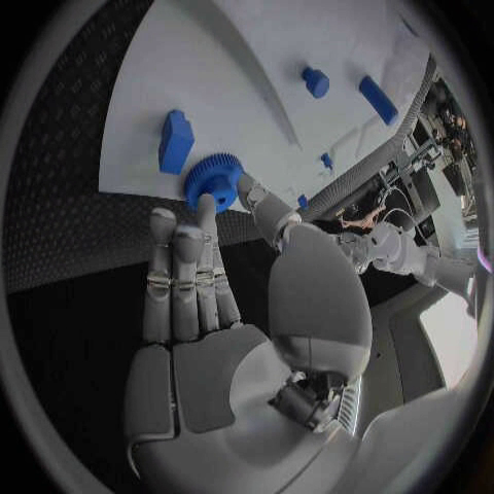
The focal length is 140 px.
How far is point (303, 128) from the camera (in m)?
0.110
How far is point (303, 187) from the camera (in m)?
0.252
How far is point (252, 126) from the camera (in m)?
0.095
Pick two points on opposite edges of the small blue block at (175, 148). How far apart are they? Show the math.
Real size: about 3.0 cm
Edges: (171, 174), (182, 112)
Apparent size = sqrt((182 - 171)^2 + (174 - 112)^2) = 63 px
